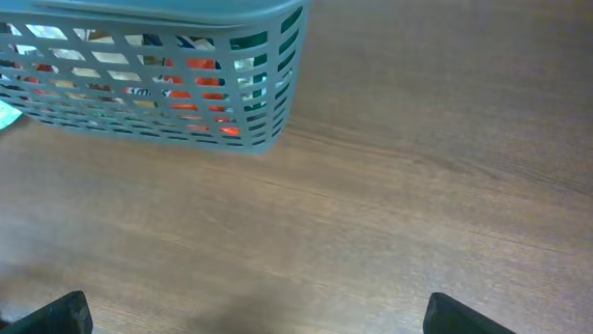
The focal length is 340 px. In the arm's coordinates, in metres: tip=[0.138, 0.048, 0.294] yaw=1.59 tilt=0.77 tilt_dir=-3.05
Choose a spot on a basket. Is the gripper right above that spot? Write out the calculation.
Basket: pixel (165, 71)
Going straight down, the gripper lands at: (278, 306)
Gap right in the picture ≈ -0.080 m
Gap up in the picture ≈ 0.172 m
Picture right, in the arm's axes = (cos(yaw), sin(yaw)) = (cos(1.59), sin(1.59)) = (-0.019, 1.000)
Picture up, in the arm's axes = (-sin(yaw), cos(yaw)) = (-1.000, -0.019)
Move = gap right × picture right + gap up × picture up = -0.080 × (-0.019, 1.000) + 0.172 × (-1.000, -0.019) = (-0.170, -0.083) m
Goal = tip + move = (0.138, 0.048) + (-0.170, -0.083) = (-0.032, -0.035) m
Distance to move = √((-0.170)² + (-0.083)²) = 0.189 m
Lined up (within 0.02 m)? 0.189 ≥ 0.02, so no
